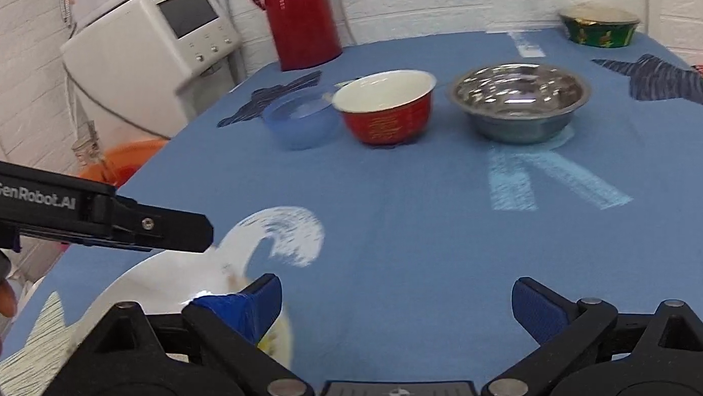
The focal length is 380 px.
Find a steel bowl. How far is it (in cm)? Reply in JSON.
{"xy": [512, 103], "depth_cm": 39.5}
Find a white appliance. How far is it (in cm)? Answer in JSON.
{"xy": [146, 60], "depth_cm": 64.7}
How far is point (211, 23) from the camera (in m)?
0.74
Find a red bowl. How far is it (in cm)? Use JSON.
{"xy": [388, 115], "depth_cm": 35.3}
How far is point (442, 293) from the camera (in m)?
0.24
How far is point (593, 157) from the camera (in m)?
0.32
